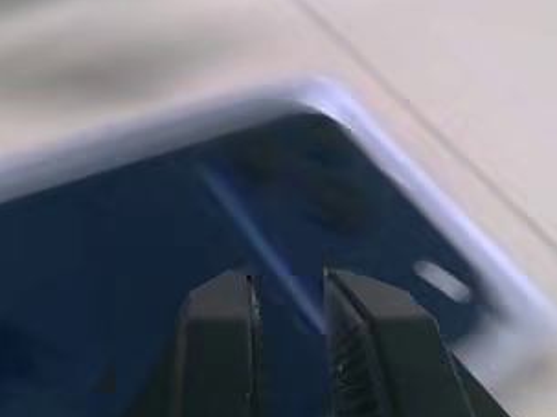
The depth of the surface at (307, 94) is 0.23 meters.
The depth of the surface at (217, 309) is 0.08 meters.
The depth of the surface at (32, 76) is 0.20 meters.
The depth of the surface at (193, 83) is 0.22 meters.
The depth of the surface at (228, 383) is 0.07 meters.
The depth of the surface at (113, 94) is 0.21 meters.
